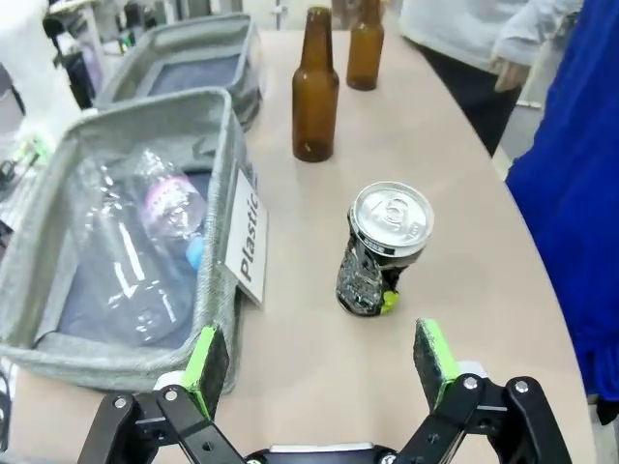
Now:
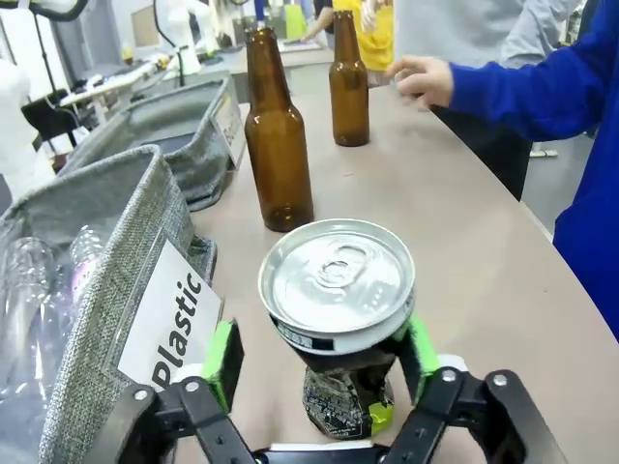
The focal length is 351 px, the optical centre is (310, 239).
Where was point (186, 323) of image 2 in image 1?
[253, 230]
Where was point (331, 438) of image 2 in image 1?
[354, 314]
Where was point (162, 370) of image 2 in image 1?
[244, 264]
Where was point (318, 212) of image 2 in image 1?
[337, 148]
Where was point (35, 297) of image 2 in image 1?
[107, 211]
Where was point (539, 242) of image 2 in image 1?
[501, 196]
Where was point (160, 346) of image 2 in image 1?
[242, 248]
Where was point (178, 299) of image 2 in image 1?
[248, 213]
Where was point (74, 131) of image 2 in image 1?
[59, 36]
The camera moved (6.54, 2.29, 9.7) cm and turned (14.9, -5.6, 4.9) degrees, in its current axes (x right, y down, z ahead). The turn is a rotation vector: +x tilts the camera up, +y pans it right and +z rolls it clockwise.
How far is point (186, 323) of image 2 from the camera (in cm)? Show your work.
Same point in image 1: (253, 230)
Lens distortion: too large to triangulate
Depth by eye ≈ 22.6 cm
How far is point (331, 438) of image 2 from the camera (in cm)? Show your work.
Same point in image 1: (354, 314)
Lens distortion: too large to triangulate
Depth by eye ≈ 18.9 cm
